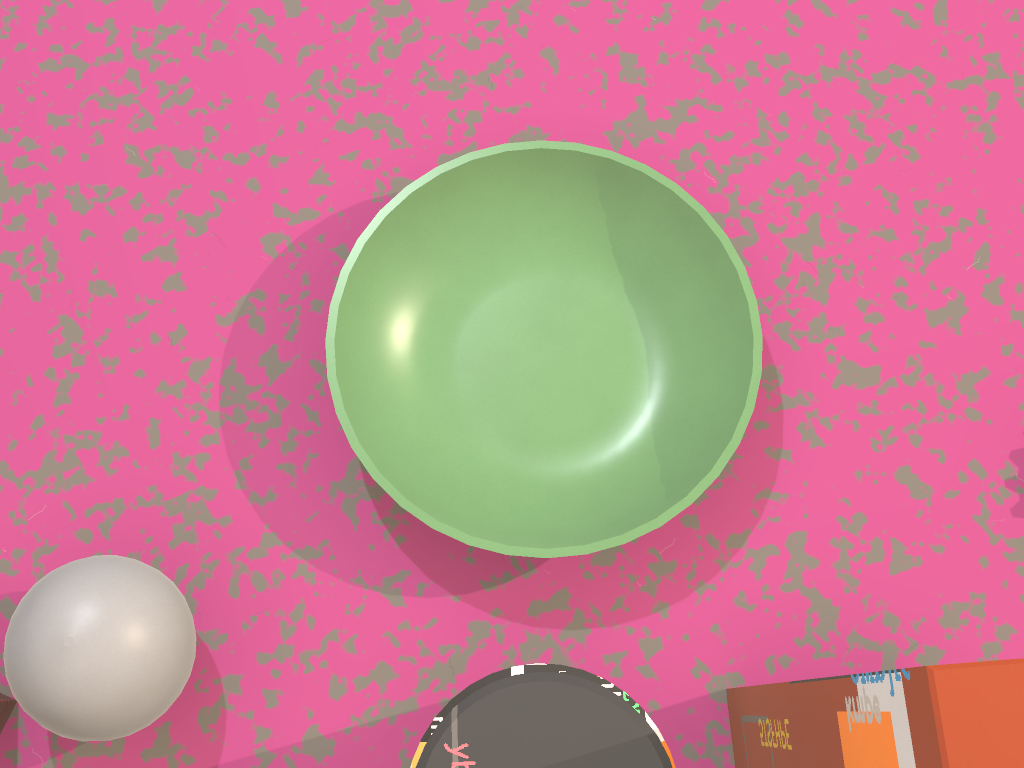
Prompt: Tell me the depth offset from the ball located at <100, 648> to the spot at <912, 134>. In centimetres, please.
Response: About 10.2 centimetres.

Prompt: Can you tell how far the spot at <652, 385> is from the camera? In centimetres, please.
Response: About 41.6 centimetres.

Prompt: Please tell me whether the spot at <601, 0> or the spot at <439, 705> is farther from the camera.
Response: The spot at <601, 0>.

